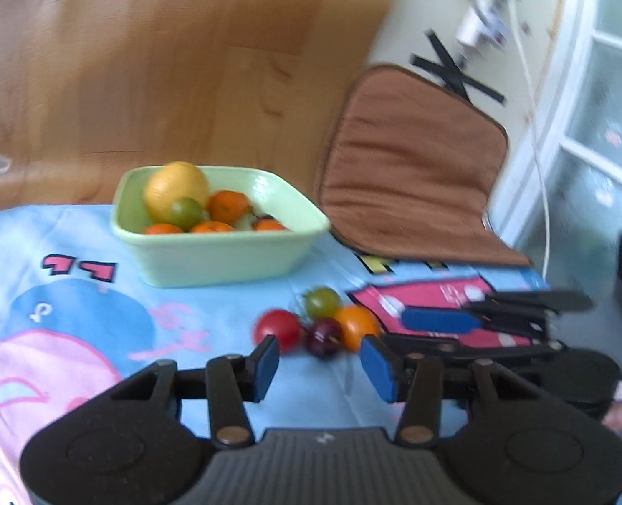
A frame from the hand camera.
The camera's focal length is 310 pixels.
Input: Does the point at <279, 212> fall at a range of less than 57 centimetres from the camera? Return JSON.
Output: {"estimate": true}
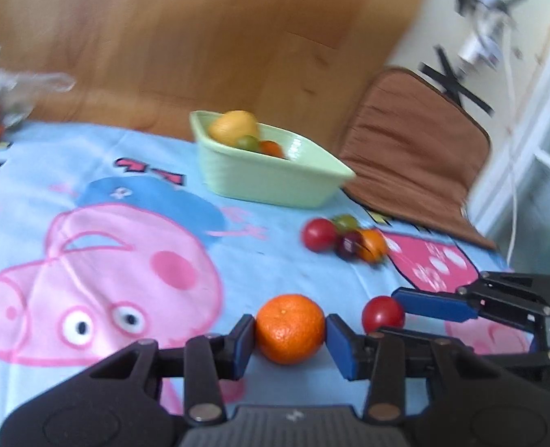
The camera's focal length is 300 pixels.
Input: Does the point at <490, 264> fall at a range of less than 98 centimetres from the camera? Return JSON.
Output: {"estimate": true}
